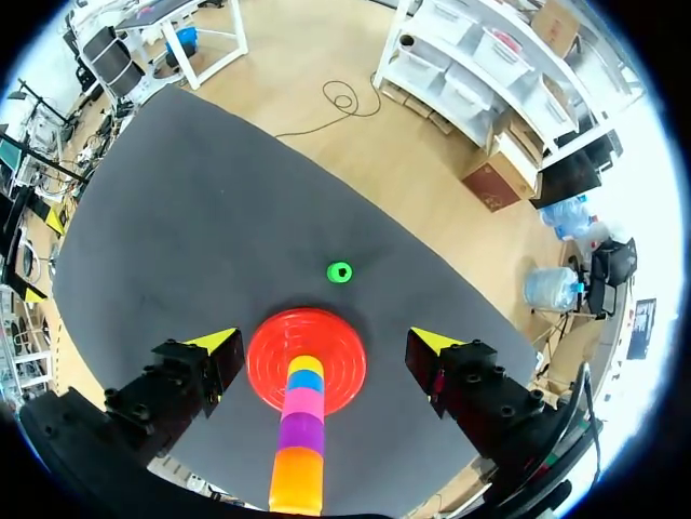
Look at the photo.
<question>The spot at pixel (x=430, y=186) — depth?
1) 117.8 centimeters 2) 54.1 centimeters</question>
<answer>1</answer>
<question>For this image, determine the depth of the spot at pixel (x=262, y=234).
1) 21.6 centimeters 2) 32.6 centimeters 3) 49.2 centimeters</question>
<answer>2</answer>
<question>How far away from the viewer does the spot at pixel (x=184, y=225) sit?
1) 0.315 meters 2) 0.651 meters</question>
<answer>1</answer>
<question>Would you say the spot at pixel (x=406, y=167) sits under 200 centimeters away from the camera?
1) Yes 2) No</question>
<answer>1</answer>
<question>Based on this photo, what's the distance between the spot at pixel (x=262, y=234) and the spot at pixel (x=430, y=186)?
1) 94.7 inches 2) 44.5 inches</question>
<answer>2</answer>
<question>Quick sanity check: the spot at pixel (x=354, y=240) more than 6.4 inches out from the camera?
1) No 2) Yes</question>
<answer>2</answer>
